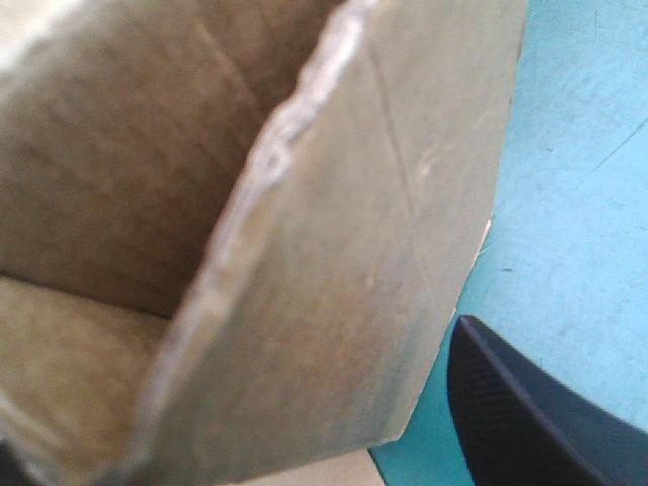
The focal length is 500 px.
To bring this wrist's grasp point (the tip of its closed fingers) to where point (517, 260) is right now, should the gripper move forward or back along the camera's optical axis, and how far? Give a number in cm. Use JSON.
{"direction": "forward", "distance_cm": 8.7}

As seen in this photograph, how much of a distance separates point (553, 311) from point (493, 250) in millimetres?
33

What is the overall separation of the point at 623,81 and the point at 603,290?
0.093 meters

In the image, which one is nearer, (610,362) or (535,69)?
(610,362)

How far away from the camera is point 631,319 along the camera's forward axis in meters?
0.193

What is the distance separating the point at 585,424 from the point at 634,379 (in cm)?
13.9

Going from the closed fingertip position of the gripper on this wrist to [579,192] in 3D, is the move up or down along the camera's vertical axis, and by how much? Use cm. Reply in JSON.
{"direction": "up", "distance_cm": 4.3}

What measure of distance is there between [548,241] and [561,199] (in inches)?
0.75

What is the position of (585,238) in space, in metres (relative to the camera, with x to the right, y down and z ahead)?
(0.107, 0.008, 0.205)

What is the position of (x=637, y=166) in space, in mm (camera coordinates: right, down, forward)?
(129, -22, 208)

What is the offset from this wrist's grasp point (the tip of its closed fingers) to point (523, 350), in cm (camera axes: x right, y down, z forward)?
(7.8, 2.0, 7.7)

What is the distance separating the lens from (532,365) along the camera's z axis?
9.5cm

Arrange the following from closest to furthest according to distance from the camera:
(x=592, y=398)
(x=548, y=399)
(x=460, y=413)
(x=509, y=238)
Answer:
(x=548, y=399) → (x=460, y=413) → (x=592, y=398) → (x=509, y=238)

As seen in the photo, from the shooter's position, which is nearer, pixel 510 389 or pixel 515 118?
pixel 510 389

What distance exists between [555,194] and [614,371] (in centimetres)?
7.2

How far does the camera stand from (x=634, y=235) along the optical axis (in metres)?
0.201

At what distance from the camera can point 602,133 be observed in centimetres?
21.6

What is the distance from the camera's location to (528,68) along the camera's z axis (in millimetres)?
233

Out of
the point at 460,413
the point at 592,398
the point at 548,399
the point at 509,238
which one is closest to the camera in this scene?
the point at 548,399

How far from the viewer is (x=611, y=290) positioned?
197 mm

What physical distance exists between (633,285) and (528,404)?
0.145 meters

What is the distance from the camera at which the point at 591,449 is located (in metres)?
0.068

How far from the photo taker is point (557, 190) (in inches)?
8.41

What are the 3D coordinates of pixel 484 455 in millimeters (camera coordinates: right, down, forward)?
(31, 46, 98)

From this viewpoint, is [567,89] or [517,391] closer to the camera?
[517,391]

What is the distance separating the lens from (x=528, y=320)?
0.663ft

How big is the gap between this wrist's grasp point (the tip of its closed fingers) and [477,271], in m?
0.111
